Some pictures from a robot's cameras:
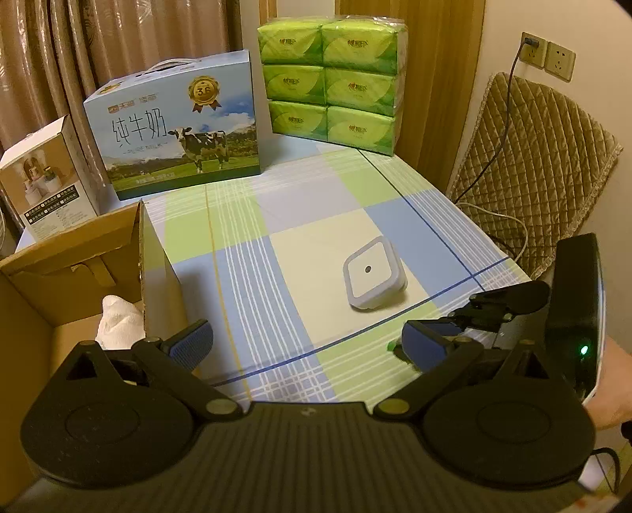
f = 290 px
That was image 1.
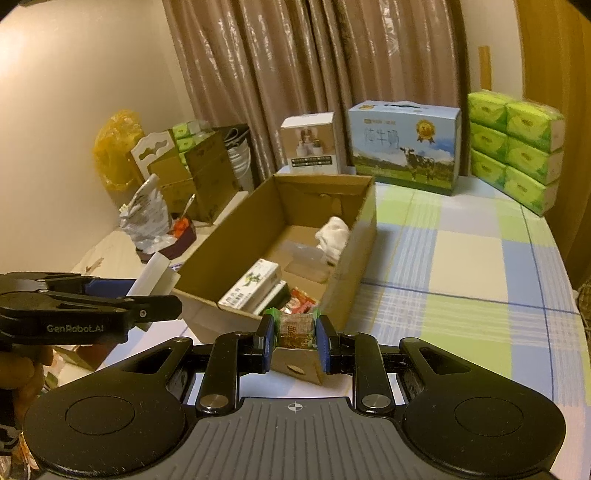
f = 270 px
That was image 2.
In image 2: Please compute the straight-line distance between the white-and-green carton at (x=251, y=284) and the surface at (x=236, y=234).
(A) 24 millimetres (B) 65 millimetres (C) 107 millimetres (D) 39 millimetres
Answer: C
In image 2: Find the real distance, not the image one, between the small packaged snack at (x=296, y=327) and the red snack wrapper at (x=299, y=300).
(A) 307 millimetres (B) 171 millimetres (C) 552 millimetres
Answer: A
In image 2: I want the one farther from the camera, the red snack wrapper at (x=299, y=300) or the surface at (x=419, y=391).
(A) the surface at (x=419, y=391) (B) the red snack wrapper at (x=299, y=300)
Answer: B
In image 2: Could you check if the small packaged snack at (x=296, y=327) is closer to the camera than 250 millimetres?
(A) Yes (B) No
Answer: A
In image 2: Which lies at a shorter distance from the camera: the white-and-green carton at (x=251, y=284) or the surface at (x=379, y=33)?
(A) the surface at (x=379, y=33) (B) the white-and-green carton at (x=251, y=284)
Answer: B
